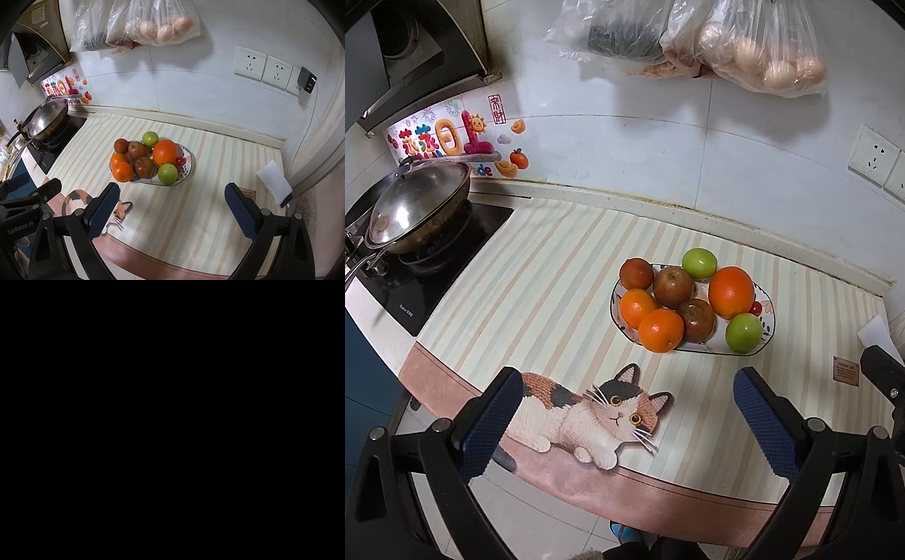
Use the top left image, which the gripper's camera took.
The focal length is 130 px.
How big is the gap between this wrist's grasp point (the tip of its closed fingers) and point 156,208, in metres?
0.262

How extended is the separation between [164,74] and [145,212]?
1.426 ft

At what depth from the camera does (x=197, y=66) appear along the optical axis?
1.129ft

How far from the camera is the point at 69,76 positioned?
514mm

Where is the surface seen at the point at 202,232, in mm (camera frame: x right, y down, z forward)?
(81, 230, 293)

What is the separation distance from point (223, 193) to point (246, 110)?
28.3cm

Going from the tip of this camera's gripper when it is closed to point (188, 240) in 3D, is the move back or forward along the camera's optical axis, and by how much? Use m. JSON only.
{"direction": "forward", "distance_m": 0.155}

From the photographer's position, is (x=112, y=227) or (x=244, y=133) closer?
(x=112, y=227)

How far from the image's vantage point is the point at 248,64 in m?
0.271

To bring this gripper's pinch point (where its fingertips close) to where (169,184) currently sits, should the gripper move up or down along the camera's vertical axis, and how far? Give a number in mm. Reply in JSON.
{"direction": "down", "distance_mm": 72}

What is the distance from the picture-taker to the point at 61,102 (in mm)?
514

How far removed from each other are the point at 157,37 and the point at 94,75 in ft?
1.361

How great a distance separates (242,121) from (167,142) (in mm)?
286

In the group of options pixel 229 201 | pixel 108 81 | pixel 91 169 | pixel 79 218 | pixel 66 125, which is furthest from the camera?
pixel 66 125

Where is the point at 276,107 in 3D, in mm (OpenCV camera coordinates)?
(349, -129, 330)

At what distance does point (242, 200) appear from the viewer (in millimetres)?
84

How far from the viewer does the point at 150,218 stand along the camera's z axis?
0.329m

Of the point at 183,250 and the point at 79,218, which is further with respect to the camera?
the point at 183,250

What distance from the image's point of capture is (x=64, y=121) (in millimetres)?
537

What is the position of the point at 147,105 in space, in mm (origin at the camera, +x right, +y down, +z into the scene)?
(-101, -170, 540)

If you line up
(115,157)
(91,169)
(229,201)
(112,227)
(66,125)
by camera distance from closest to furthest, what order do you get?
(229,201)
(112,227)
(115,157)
(91,169)
(66,125)

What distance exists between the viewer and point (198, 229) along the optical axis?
30.2cm

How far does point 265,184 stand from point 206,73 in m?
0.401

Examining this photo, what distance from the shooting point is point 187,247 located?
0.270m

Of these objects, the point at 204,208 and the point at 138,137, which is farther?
the point at 138,137

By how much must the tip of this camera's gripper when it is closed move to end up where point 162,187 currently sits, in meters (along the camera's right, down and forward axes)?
(-0.031, 0.089, 0.257)

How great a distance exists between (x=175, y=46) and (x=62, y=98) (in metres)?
0.921
